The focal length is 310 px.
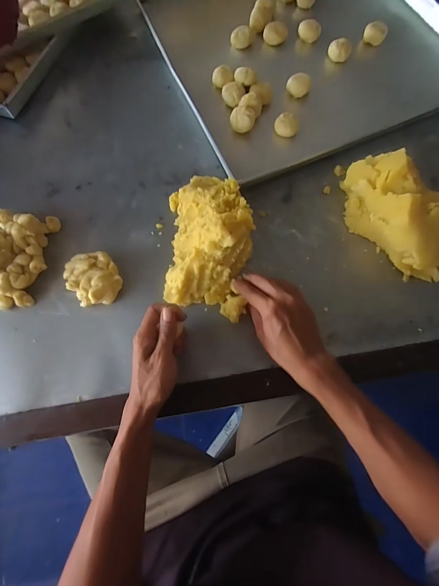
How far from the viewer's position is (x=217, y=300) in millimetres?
438

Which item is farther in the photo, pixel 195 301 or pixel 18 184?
pixel 18 184

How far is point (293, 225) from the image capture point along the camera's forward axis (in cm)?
48.5

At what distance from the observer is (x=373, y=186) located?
0.433 metres

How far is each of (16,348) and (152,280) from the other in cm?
21.0

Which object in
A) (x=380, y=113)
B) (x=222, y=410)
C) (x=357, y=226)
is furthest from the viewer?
(x=222, y=410)

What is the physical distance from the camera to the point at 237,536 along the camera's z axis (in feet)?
1.333

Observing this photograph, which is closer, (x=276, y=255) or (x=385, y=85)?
(x=276, y=255)

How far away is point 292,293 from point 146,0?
2.204 feet

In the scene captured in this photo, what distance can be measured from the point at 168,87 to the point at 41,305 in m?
0.416

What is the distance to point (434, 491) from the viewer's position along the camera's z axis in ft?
0.992

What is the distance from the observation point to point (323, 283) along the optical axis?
1.482 ft

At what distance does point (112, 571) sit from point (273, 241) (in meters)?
0.431

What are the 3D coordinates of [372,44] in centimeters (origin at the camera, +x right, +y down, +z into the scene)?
(28.2, -45.9, 57.1)

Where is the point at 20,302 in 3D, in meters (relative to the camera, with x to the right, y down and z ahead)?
(-0.287, 0.013, 0.446)

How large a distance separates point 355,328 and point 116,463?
1.137 ft

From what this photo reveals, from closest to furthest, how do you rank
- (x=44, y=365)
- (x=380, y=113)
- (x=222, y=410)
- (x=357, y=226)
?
(x=44, y=365) < (x=357, y=226) < (x=380, y=113) < (x=222, y=410)

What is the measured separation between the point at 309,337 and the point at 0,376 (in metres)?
0.413

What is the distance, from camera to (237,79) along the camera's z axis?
1.752 ft

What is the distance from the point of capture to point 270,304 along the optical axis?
37.3 centimetres

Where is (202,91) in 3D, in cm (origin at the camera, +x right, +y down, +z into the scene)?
(-3.2, -36.9, 56.6)

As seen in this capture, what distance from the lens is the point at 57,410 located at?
0.399 meters

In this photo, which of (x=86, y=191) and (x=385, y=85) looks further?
(x=385, y=85)
